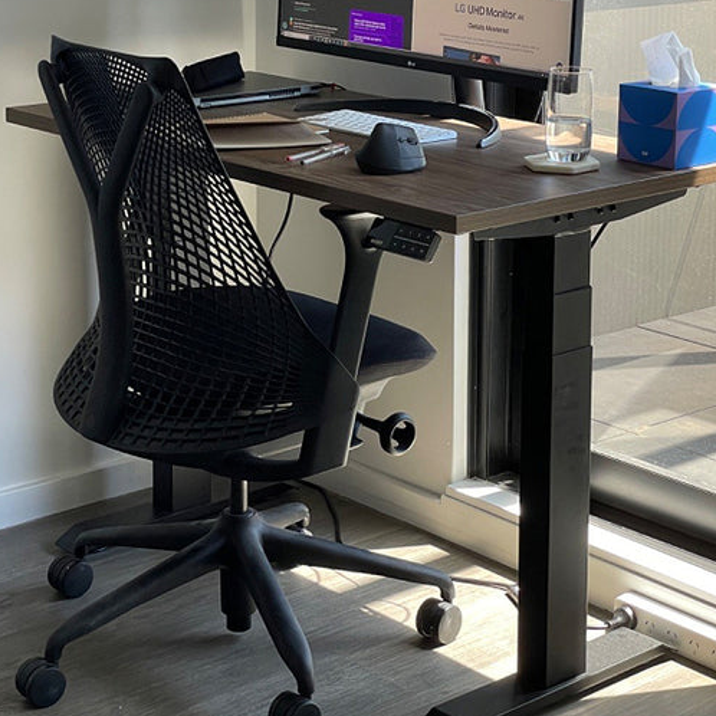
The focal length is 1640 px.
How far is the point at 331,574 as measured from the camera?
9.77 ft

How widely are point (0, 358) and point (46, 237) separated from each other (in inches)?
9.8

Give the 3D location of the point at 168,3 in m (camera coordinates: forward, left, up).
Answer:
(3.22, 0.37, 0.70)

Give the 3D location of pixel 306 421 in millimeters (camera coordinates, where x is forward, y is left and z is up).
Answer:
(2362, 73, -91)

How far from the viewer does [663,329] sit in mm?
2821

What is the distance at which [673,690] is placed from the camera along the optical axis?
2.56m

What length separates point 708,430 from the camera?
276 cm

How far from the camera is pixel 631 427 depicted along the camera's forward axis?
9.48 feet

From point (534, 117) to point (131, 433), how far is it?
3.26 feet

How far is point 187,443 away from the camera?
235 centimetres

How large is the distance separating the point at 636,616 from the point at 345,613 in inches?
19.2

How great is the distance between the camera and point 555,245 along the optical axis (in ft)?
7.54

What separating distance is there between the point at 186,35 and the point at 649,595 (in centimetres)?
142

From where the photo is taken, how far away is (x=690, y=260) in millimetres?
2761

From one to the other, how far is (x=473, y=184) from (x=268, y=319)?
34 centimetres

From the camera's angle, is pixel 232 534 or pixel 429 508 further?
pixel 429 508

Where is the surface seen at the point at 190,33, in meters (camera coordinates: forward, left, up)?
(3.26, 0.34, 0.65)

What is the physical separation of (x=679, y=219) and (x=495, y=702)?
0.88m

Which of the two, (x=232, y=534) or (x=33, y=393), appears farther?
(x=33, y=393)

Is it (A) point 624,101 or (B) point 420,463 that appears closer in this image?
(A) point 624,101

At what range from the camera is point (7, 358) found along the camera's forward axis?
3.16m
